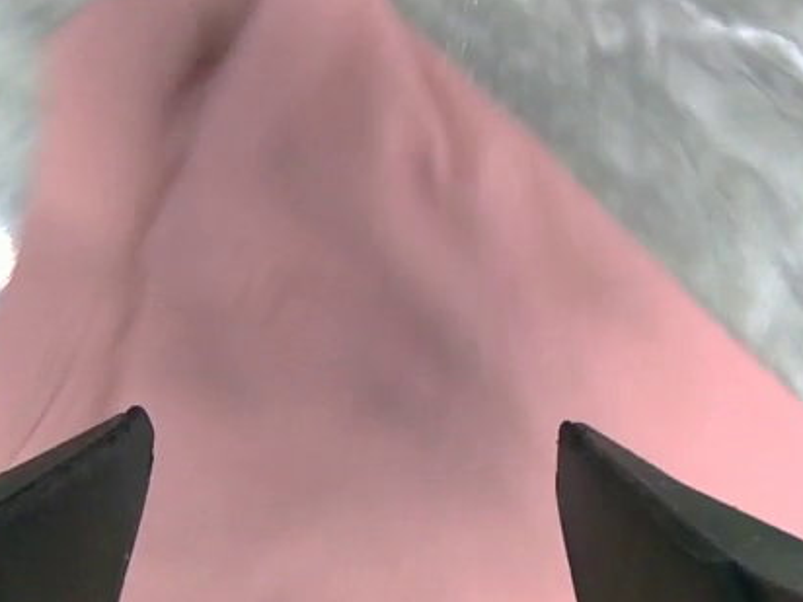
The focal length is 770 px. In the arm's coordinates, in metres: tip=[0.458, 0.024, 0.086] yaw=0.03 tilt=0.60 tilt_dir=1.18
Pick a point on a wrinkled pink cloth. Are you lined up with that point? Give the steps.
Wrinkled pink cloth: at (303, 250)
Spot straight below the gripper: (298, 332)
Error right in the image ~ 0.002 m
Error up in the image ~ 0.023 m
Image right, in the arm's axes = (cos(yaw), sin(yaw)) = (cos(0.03), sin(0.03)) = (1.000, 0.030)
Image up, in the arm's axes = (-sin(yaw), cos(yaw)) = (-0.030, 1.000)
Move = error right * image right + error up * image up = 0.002 * (1.000, 0.030) + 0.023 * (-0.030, 1.000) = (0.001, 0.023) m
New position = tip + move = (0.458, 0.024) + (0.001, 0.023) = (0.459, 0.047) m
Distance to move = sqrt(0.001**2 + 0.023**2) = 0.023 m
Lined up (within 0.02 m)? 0.023 >= 0.02, so no
